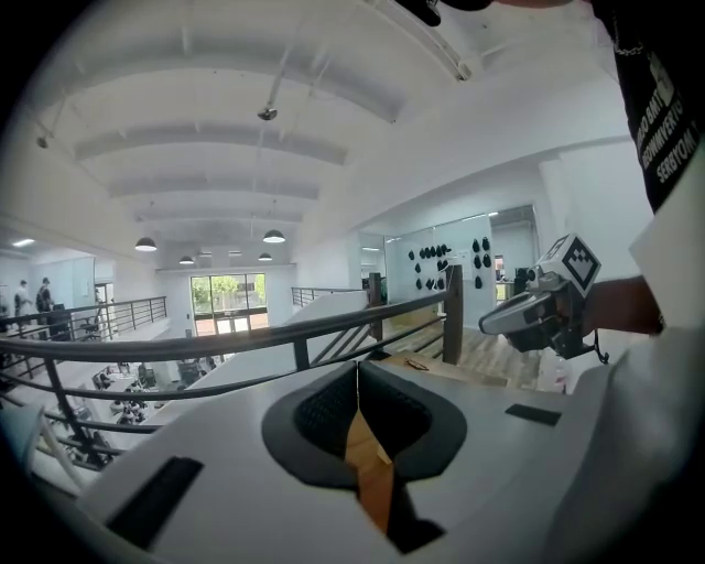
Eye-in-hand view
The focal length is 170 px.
The surface at x=210, y=300: less than 10 m from camera?
yes

What is the depth value of the surface at x=351, y=197? No need to be exact.
3.0 m

How do the surface at x=423, y=237 and the surface at x=467, y=169 compare, which is closer to the camera?
the surface at x=467, y=169

Depth-wise, the surface at x=243, y=369 or the surface at x=373, y=154: which comes first?
the surface at x=243, y=369

So how far away from us is the surface at x=484, y=190 in this picture? No need to be exact.
1.7 m

How far from the surface at x=467, y=169 is the surface at x=484, y=190? No need to be exact.
0.7 m

If you stretched a string from the surface at x=210, y=300 straight to the surface at x=243, y=369, how long would it be? No need to be exact.
5.2 m

